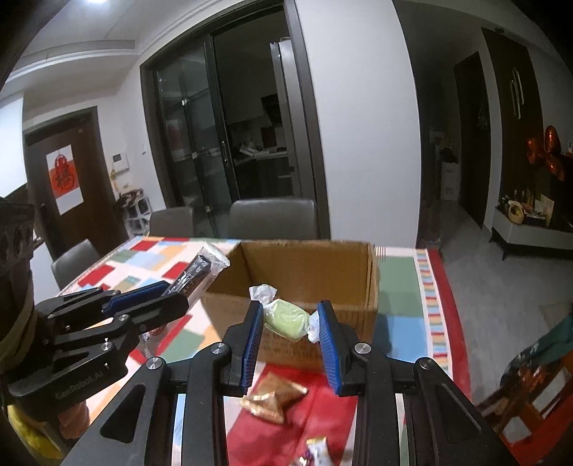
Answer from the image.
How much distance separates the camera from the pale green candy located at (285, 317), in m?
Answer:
0.114 metres.
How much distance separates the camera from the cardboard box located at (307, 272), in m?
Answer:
0.386 metres.
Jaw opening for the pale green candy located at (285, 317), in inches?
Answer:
1.0 inches.
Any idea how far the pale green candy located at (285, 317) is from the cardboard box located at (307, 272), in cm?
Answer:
27.3 centimetres.
